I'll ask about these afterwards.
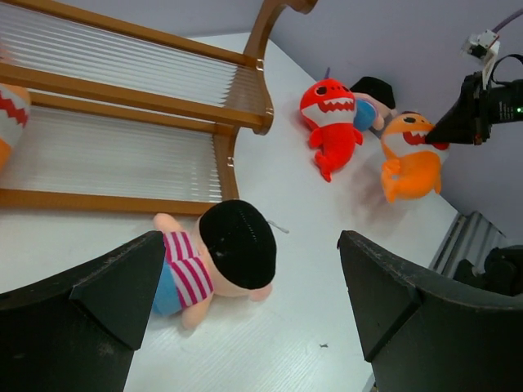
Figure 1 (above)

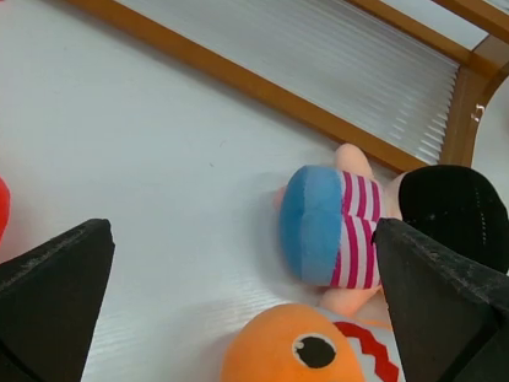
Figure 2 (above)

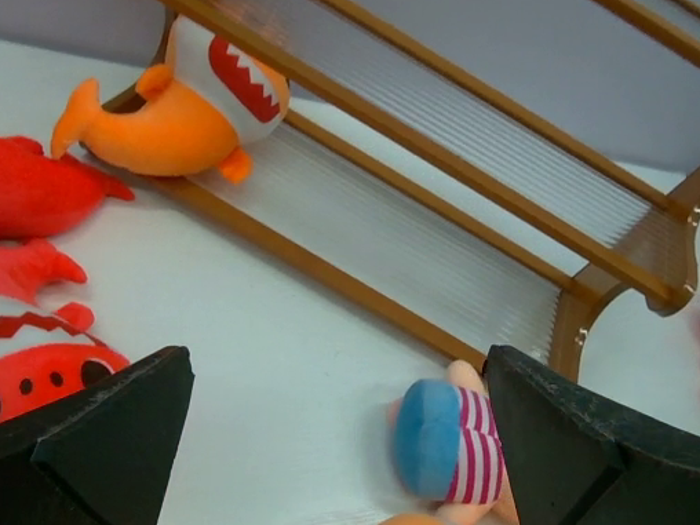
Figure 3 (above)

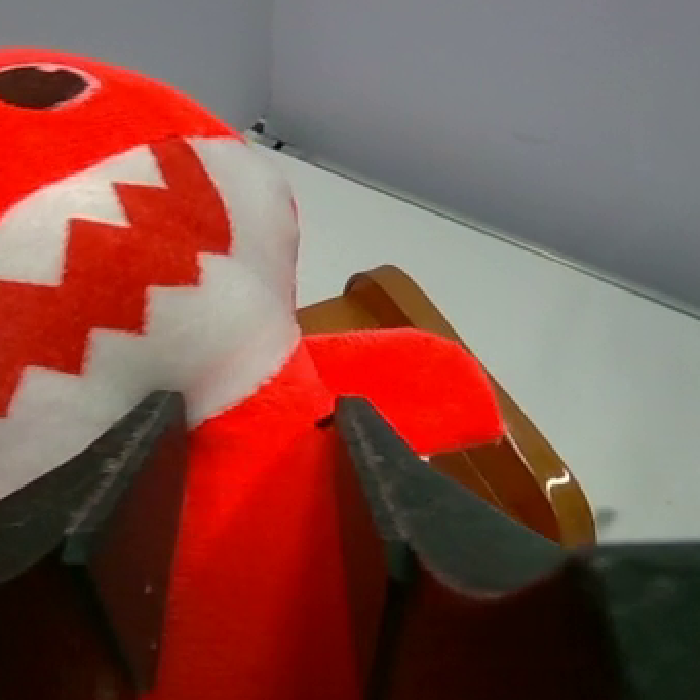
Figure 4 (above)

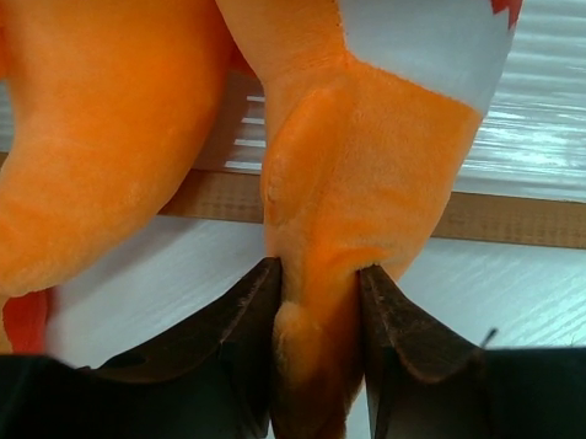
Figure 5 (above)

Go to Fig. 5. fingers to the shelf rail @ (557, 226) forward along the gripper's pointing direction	41 mm
